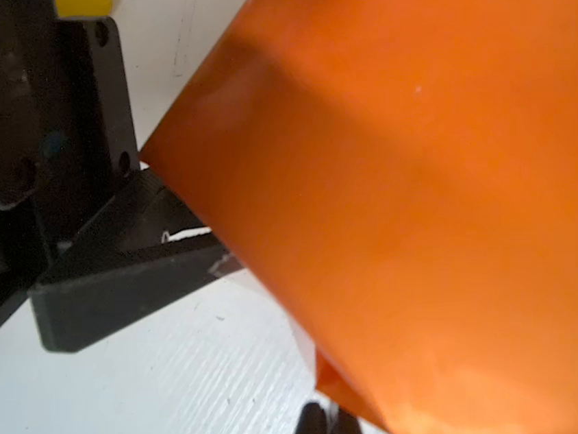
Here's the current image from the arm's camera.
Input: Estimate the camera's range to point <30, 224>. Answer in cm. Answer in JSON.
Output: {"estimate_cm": 12.5}
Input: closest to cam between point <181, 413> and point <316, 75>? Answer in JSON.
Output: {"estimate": "point <316, 75>"}
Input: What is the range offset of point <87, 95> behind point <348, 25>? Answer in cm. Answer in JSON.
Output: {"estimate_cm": 4.6}
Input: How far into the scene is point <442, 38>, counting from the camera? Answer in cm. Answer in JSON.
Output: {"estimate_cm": 7.8}
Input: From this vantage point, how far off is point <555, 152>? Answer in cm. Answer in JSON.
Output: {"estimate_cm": 5.9}
